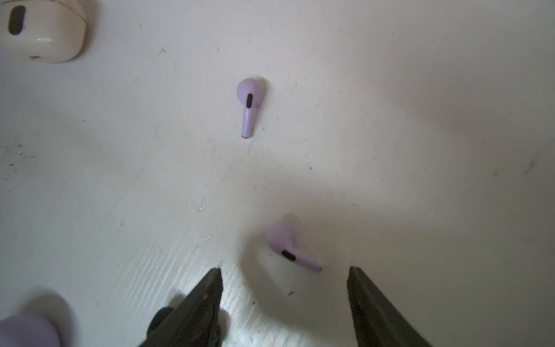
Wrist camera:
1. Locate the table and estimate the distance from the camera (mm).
column 421, row 120, 112 millimetres
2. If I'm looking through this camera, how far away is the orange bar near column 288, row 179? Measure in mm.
orange bar not visible
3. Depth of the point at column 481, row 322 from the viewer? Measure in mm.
96 millimetres
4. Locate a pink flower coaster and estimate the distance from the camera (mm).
no pink flower coaster in view
